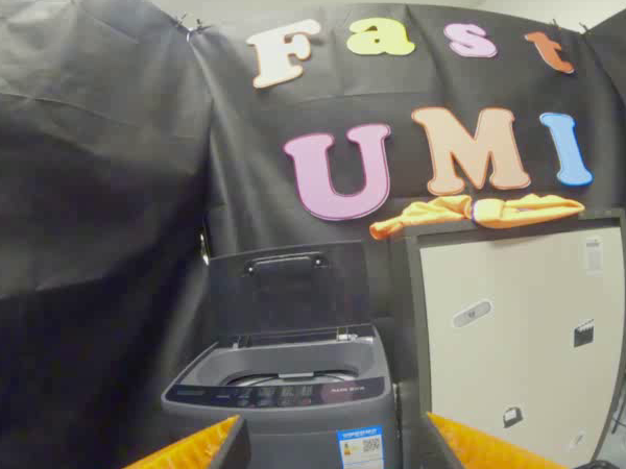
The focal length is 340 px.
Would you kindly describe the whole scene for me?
A black sheet hangs as a backdrop, with large colourful letters fixed to it. In front of it are an open grey washing machine and, to its right, a pale panel in a dark frame with an orange cloth lying along the top. The orange tips of a gripper show at the bottom edge.
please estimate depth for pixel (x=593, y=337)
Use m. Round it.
About 0.34 metres.
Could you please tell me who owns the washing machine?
Sorry, I can't tell from the photo.
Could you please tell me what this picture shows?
It shows a grey top-loading washing machine with its lid open, next to a pale panel in a dark frame, in front of a black backdrop with colourful letters.
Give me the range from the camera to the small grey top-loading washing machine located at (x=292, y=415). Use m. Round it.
About 0.40 metres.
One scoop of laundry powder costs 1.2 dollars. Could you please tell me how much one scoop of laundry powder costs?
1.2 dollars
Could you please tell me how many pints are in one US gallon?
8 pints
